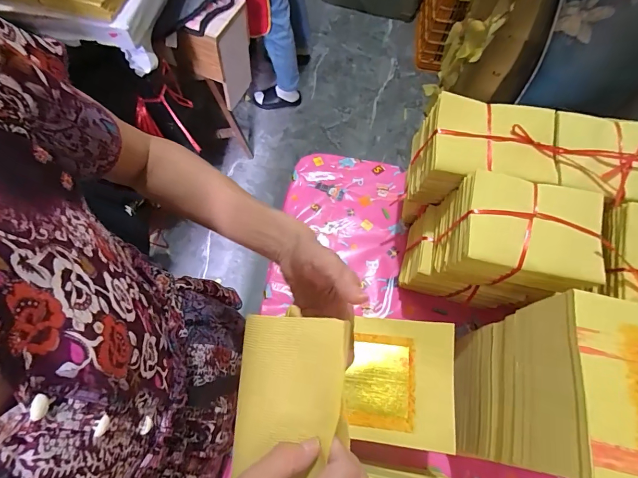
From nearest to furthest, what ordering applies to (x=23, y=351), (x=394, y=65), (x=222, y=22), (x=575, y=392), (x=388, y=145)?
1. (x=23, y=351)
2. (x=575, y=392)
3. (x=222, y=22)
4. (x=388, y=145)
5. (x=394, y=65)

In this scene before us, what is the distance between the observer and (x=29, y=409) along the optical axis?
0.626ft

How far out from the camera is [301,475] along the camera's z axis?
0.26 metres

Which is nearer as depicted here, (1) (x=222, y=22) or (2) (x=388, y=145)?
(1) (x=222, y=22)

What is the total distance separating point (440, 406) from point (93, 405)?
39.7cm

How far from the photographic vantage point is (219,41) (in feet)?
3.57

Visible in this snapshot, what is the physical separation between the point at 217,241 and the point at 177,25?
76.8 cm

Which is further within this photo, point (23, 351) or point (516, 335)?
point (516, 335)

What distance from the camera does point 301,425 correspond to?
0.28m

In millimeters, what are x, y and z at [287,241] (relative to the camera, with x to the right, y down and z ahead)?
(-30, 2, 354)

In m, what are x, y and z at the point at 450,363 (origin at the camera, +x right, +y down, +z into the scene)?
(0.174, 0.164, 0.480)

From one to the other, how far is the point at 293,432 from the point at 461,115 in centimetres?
46.4

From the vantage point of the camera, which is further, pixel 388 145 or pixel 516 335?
pixel 388 145

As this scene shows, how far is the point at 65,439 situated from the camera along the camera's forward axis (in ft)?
0.69

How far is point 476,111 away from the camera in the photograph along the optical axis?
513 millimetres

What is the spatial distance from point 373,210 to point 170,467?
525 mm

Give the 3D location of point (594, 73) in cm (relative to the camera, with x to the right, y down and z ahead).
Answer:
(79.5, -47.8, 105.2)

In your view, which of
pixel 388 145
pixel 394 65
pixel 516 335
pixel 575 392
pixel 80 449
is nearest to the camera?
pixel 80 449

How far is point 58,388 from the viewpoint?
0.676ft

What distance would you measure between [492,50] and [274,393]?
4.289ft

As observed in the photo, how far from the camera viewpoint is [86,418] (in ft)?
0.73

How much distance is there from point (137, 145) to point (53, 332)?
0.781 feet

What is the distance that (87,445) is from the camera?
0.744ft
